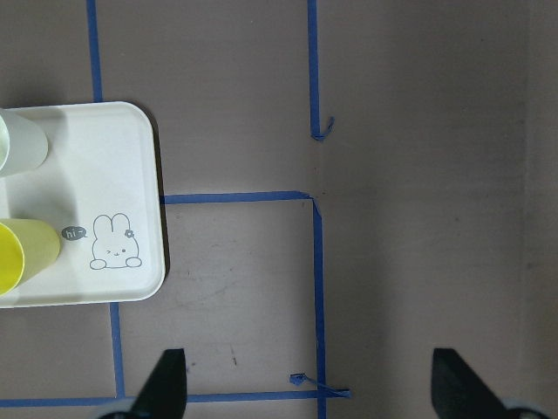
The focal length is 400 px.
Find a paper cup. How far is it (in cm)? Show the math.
Pixel: (23, 144)
Opposite edges: (23, 118), (23, 171)
Size in the image = 171 − 118 = 53 px
Real size ≈ 5.5 cm
Depth = focal length × real size ÷ size in the image = 400 × 5.5 ÷ 53 = 41.5 cm
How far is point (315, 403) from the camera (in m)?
0.487
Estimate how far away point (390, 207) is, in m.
0.462
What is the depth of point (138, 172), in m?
0.455
